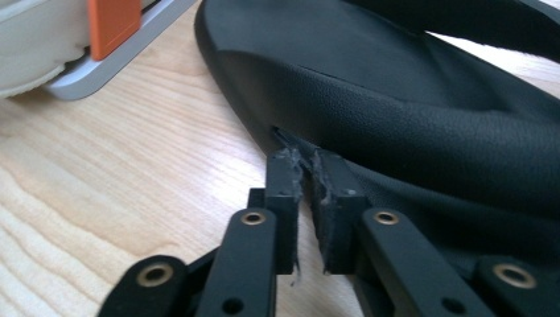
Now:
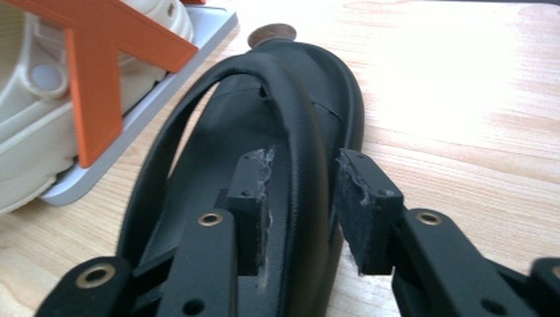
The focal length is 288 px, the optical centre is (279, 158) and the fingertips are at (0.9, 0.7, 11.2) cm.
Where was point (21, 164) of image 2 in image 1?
[26, 40]
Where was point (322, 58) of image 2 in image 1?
out of view
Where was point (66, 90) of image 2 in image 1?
out of view
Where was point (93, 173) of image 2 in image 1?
[106, 69]
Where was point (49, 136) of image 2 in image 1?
[58, 13]
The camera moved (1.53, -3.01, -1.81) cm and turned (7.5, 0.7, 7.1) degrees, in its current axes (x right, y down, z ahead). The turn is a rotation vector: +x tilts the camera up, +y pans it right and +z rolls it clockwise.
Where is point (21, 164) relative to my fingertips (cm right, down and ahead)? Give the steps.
Match in image 1: (26, 40)
Lens distortion: small
Corrected for the turn = (26, 40) rotated by (-7.5, -0.7, -7.1) degrees = (19, 112)
Shift in y = 112 - 164 = -52 px
Pixels from centre = 112 - 158 = -46 px
Depth = (focal length * move down - pixels from centre * move ahead) / shift = (288 * (-3.01) - (-46) * (-1.81)) / (-52) = (-866.88 - 83.26) / (-52) = -950.14 / (-52) = 18.3 cm
Right of the camera = (x - centre x) * depth / focal length = (21 - 279) * 18.3 / 288 = -16.4 cm
Down from the camera = (y - centre y) * depth / focal length = (164 - 158) * 18.3 / 288 = 0.4 cm
From the fingertips = (right, down, depth) - fingertips = (-16.4, 0.4, 18.3) - (0.9, 0.7, 11.2) = (-17.3, -0.3, 7.1) cm
Would the fingertips close on that exact spot? no
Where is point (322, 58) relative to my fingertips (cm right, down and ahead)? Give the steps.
Match in image 1: out of view, so can't triangulate
Depth: about 22.9 cm
Right of the camera = (x - centre x) * depth / focal length = (322 - 279) * 22.9 / 288 = 3.4 cm
Down from the camera = (y - centre y) * depth / focal length = (58 - 158) * 22.9 / 288 = -8.0 cm
From the fingertips = (right, down, depth) - fingertips = (3.4, -8.0, 22.9) - (0.9, 0.7, 11.2) = (2.5, -8.7, 11.7) cm
Would the fingertips close on that exact spot? no
